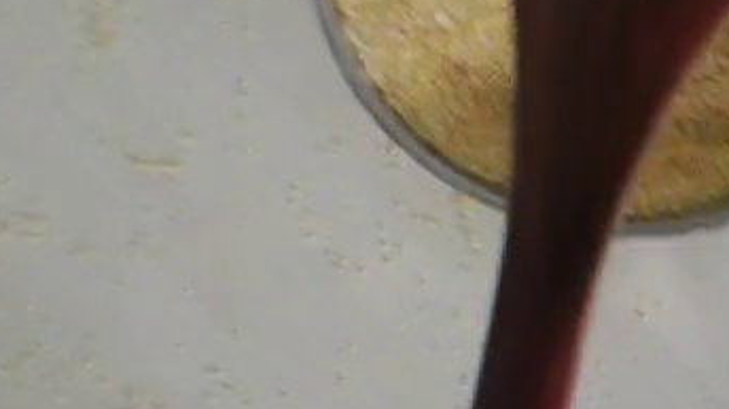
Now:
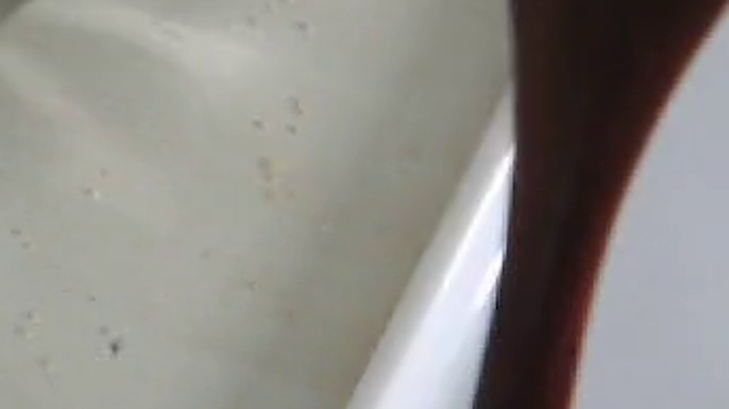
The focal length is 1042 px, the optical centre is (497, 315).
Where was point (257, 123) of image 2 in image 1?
out of view
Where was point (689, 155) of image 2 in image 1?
out of view
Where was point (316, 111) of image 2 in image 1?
out of view
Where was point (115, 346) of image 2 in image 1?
out of view
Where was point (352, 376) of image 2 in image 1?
out of view
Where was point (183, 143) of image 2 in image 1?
out of view
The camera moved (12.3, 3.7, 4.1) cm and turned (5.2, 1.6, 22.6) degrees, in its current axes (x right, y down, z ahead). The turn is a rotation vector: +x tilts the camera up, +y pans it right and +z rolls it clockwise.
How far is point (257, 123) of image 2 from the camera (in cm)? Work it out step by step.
In image 1: out of view, so can't triangulate
Depth by eye ≈ 23.2 cm
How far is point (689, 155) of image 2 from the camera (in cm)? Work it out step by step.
In image 1: out of view, so can't triangulate
Depth by eye ≈ 22.2 cm
